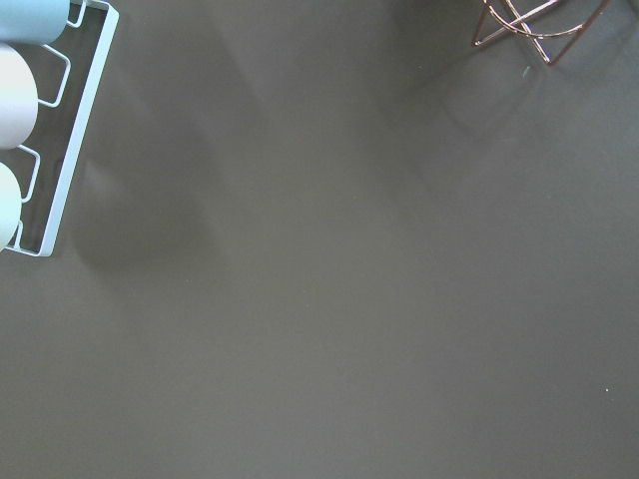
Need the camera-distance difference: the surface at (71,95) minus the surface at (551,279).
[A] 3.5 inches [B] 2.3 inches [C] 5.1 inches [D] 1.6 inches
B

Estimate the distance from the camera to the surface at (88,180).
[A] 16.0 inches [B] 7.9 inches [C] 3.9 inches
A

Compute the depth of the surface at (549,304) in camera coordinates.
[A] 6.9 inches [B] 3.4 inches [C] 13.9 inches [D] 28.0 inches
C

